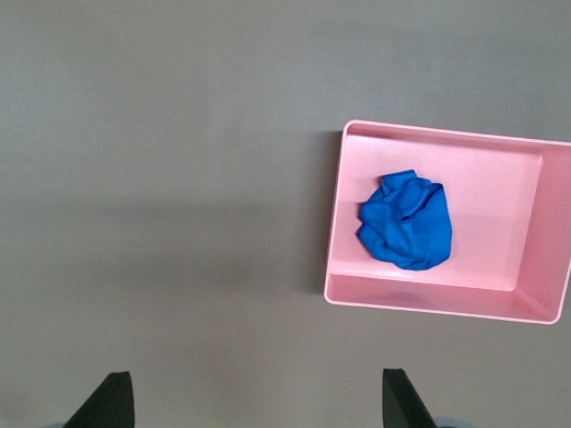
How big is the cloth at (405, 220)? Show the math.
True span ≈ 14.8 cm
Opposite edges: (403, 268), (409, 169)
Span in the image = √((409 − 403)² + (268 − 169)²) = 99 px
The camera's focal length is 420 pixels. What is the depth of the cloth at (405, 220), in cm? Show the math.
Depth = focal length × true span ÷ span in the image = 420 × 14.8 ÷ 99 = 62.8 cm
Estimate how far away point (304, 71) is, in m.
0.607
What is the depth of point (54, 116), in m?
0.627
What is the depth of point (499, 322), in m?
0.675
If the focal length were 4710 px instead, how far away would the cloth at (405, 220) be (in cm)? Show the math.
Depth = focal length × true span ÷ span in the image = 4710 × 14.8 ÷ 99 = 704.1 cm
